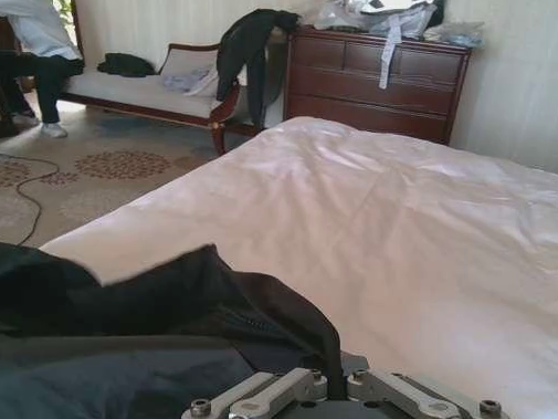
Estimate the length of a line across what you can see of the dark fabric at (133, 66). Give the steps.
Actual size ≈ 40.3 cm
Edges: (104, 61), (154, 71)
Size in the image = √((154 - 104)² + (71 - 61)²) = 51 px
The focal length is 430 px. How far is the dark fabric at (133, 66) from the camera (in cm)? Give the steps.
Depth = focal length × actual size / size in the image = 430 × 40.3 / 51 = 339.8 cm
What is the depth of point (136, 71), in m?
3.560
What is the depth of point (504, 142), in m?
3.133
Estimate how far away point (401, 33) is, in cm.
262.1
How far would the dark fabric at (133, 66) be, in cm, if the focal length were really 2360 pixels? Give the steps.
Depth = focal length × actual size / size in the image = 2360 × 40.3 / 51 = 1864.9 cm
